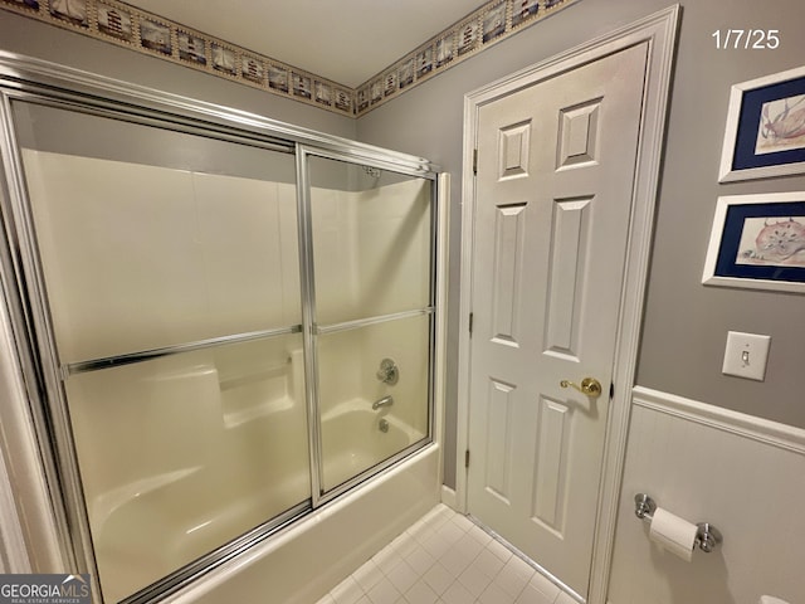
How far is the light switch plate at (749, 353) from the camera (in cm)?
86.8
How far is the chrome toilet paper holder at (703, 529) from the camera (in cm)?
97.2
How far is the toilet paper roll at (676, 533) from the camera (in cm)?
99.2
